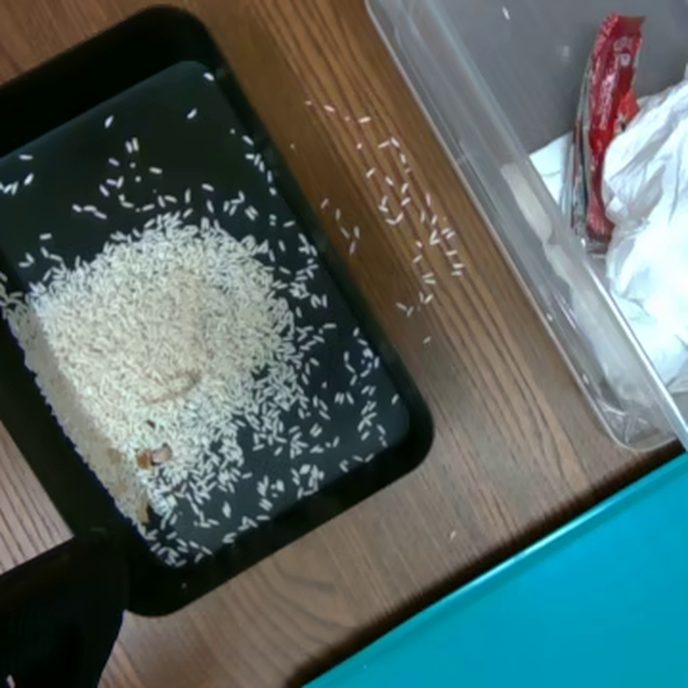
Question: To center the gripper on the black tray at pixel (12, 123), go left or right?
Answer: left

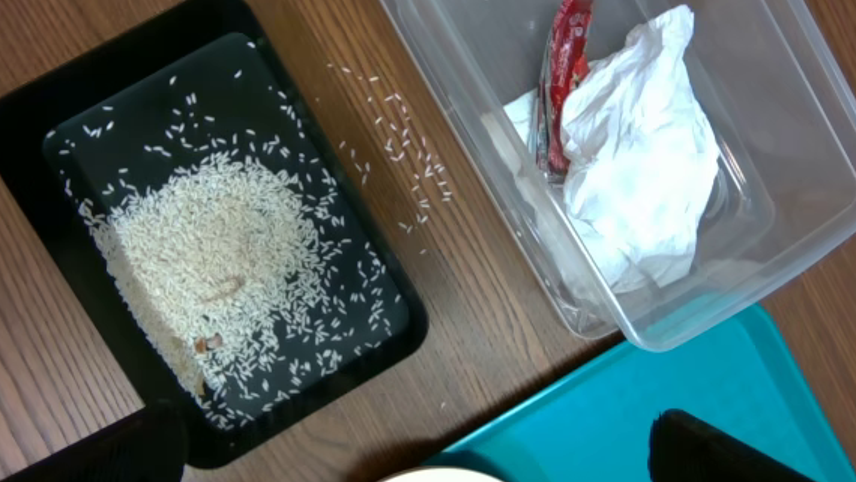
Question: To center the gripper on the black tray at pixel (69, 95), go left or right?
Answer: left

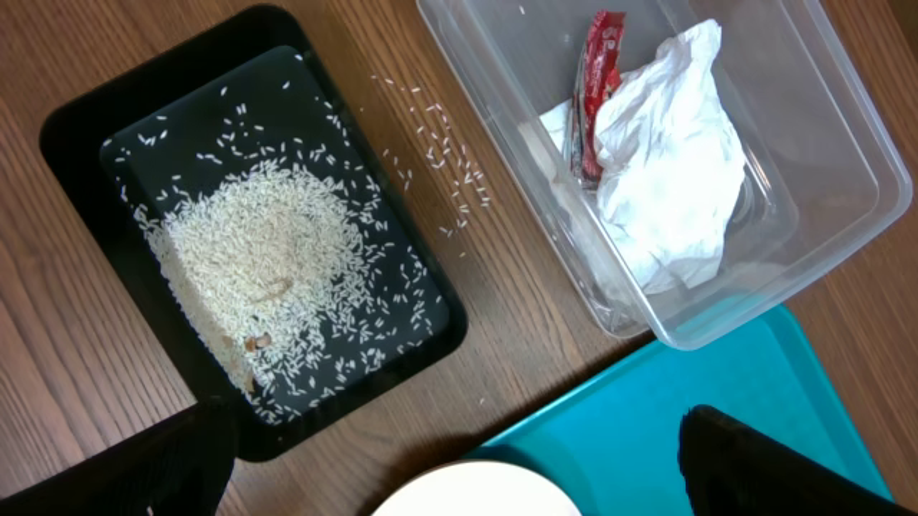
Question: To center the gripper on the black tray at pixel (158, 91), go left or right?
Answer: left

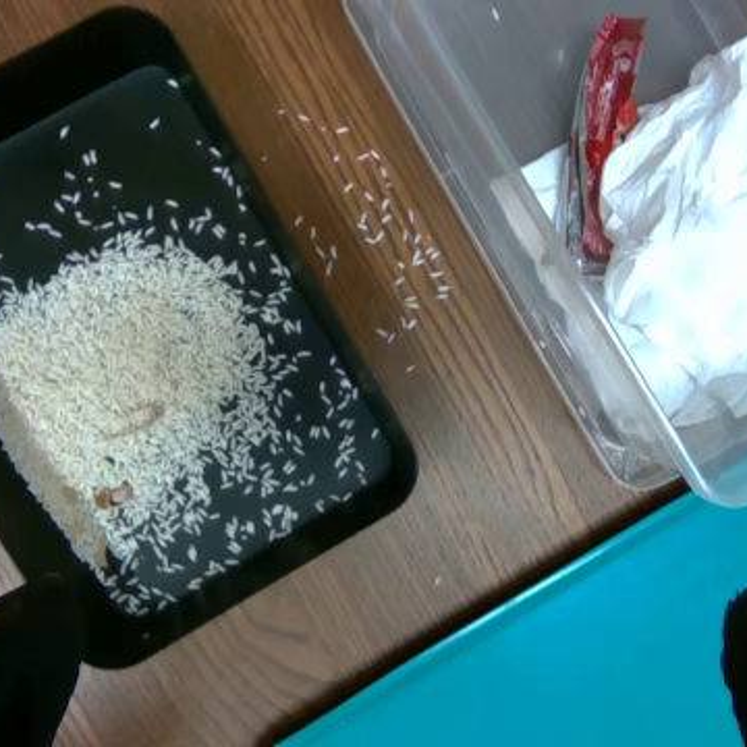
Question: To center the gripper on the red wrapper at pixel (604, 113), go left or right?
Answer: right

